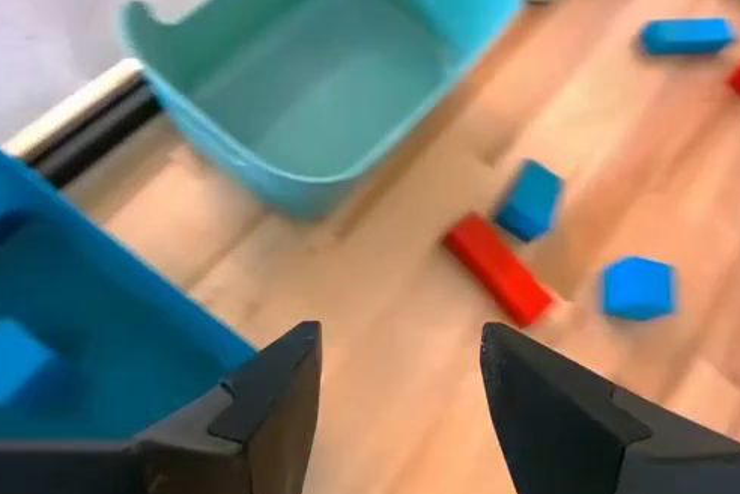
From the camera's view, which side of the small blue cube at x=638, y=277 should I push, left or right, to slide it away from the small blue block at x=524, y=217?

Left

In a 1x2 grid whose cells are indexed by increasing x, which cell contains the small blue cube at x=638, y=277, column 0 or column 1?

Column 1

